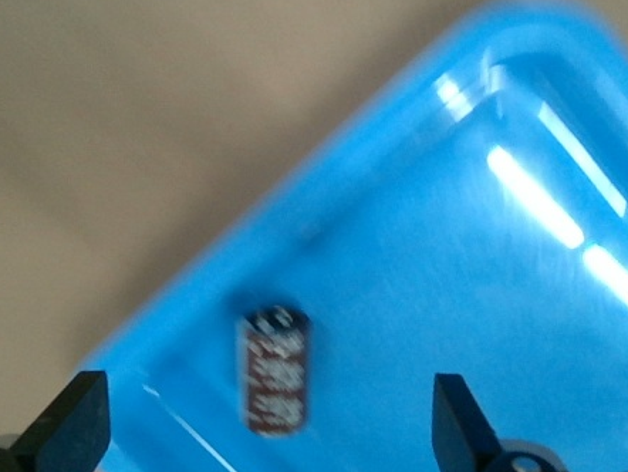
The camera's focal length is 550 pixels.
Q1. To push the tray at pixel (527,317) out of the shot without it ever being centred, should the camera turn left or right?
A) left B) right
A1. A

Q2. If the tray at pixel (527,317) swapped spots with whatever lies at the centre of the frame, would the tray at pixel (527,317) head left or right?
A) left B) right
A2. A

